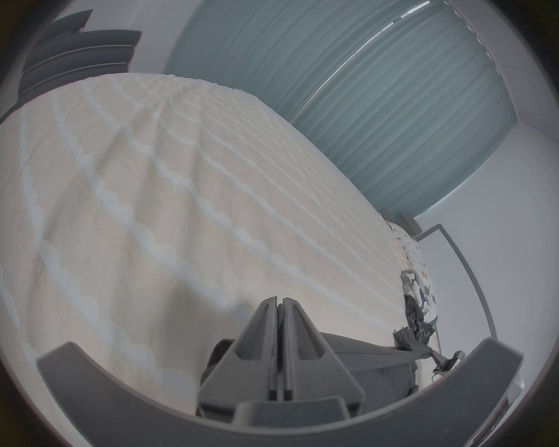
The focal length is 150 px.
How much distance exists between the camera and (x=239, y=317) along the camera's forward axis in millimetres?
122

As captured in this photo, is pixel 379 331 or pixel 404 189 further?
pixel 404 189

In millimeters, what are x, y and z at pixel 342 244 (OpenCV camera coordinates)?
(150, 49, 339)

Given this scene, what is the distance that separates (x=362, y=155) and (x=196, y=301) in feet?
4.878

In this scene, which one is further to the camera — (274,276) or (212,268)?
(274,276)

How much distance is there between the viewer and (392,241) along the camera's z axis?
0.851 metres

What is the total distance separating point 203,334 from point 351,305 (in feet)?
0.787

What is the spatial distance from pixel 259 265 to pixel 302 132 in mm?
1324

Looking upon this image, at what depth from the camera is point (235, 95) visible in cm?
56.6

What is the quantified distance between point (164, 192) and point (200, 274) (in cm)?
9.6

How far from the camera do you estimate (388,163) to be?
3.718ft

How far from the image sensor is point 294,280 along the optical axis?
0.188m

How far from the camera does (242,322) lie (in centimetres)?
12.1

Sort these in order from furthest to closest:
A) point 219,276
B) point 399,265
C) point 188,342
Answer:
point 399,265
point 219,276
point 188,342

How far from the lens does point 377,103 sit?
86.8 cm

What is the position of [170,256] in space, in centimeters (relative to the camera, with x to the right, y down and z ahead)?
(-9.4, 2.9, 11.2)

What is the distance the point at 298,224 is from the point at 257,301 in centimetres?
15.6

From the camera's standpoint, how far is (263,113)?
0.626 metres

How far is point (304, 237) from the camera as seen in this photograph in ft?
0.839

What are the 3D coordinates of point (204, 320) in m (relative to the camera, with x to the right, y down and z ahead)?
(-0.060, 0.079, 0.103)

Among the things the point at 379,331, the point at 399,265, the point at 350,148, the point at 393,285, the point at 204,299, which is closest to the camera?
the point at 204,299

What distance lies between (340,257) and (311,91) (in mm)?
1309

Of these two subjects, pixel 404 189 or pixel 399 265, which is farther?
pixel 404 189
